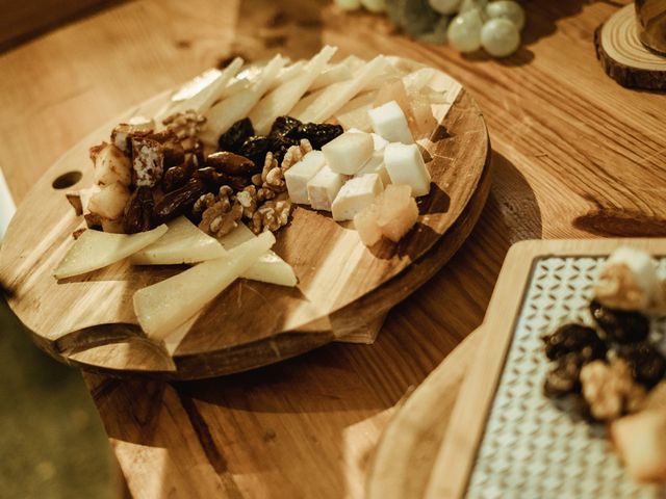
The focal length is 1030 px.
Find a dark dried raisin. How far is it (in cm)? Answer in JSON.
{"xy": [574, 342], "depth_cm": 47.5}
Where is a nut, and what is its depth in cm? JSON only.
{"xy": [611, 389], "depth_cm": 45.4}
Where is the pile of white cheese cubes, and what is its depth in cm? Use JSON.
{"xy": [360, 166], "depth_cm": 63.9}
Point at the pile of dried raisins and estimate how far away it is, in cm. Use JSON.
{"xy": [607, 356], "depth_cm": 47.8}
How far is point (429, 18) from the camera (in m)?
0.871
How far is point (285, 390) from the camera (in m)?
0.576
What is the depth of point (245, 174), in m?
0.675
